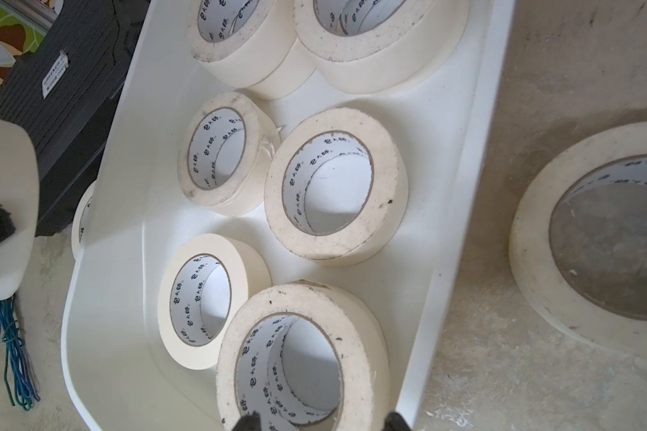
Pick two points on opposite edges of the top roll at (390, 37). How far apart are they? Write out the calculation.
Real size ≈ 12.8 cm
Opposite edges: (298, 37), (460, 37)
Size in the image = 460 − 298 = 162 px
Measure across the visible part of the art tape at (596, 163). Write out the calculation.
Real size ≈ 11.2 cm
Opposite edges: (634, 124), (634, 353)
Size in the image = 353 − 124 = 229 px
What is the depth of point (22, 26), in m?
0.617
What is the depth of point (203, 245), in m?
0.298
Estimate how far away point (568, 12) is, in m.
0.220
